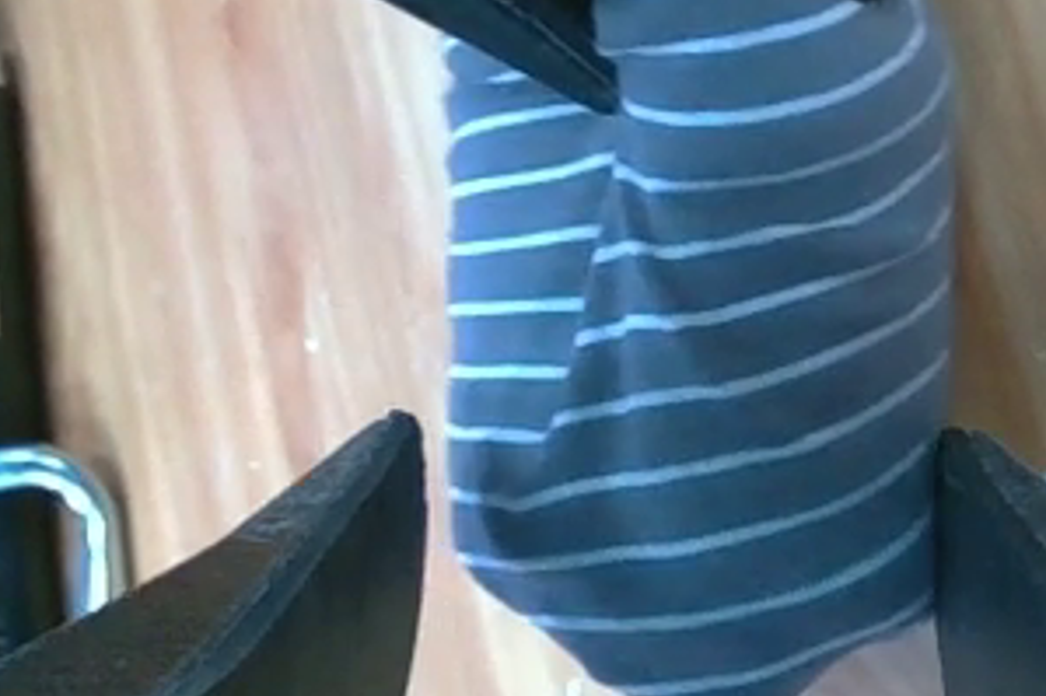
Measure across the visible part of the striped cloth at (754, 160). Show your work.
True size ≈ 4.9 cm
Edges: (454, 174), (950, 152)
Size in pixels = √((950 − 454)² + (174 − 152)²) = 496 px
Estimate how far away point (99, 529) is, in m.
0.31
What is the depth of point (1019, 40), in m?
0.15
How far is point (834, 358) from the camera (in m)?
0.14
